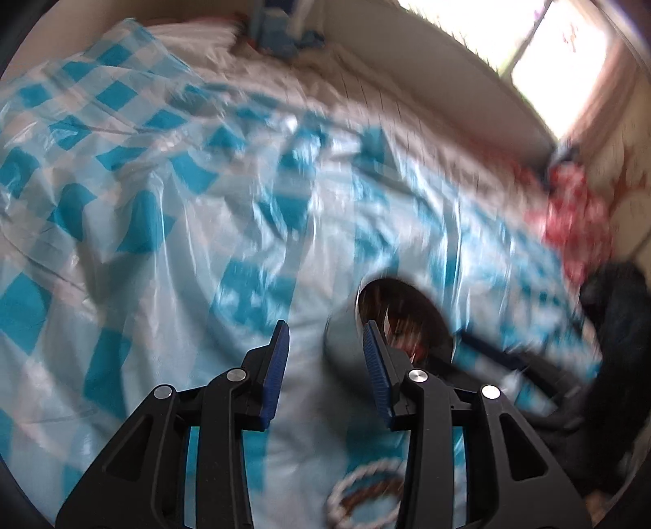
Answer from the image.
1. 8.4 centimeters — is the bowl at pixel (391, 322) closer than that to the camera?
No
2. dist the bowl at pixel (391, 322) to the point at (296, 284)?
8.8 centimeters
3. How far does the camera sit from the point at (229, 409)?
6.0 centimeters
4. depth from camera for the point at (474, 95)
74.5 centimeters
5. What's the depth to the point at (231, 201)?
22.7 centimeters
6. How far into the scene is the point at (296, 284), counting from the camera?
20.2 centimeters
